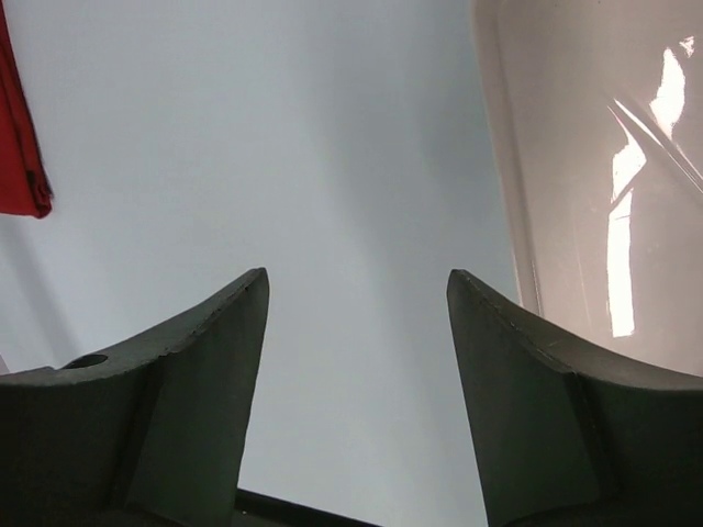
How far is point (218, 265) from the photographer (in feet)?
1.14

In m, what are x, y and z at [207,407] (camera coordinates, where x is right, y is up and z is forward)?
(-0.033, -0.031, 0.093)

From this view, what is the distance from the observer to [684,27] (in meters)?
0.17

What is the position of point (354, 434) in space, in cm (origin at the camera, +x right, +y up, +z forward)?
(-0.2, -13.0, 33.1)

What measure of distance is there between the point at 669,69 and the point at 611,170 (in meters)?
0.04

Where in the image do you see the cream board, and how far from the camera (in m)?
[593,165], 0.197 m

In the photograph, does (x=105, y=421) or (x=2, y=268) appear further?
(x=2, y=268)

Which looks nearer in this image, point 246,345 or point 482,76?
point 246,345

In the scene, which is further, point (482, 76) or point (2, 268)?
point (2, 268)

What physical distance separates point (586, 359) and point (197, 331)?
7.6 centimetres

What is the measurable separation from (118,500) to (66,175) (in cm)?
44.4

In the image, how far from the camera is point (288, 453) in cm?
37.5

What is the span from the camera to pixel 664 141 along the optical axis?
0.18 metres

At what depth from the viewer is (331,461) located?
352 millimetres

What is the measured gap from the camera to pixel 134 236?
388mm

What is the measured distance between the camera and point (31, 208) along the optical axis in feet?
1.40

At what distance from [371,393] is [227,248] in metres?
0.16

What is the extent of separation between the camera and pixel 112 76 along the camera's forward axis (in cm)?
34.7
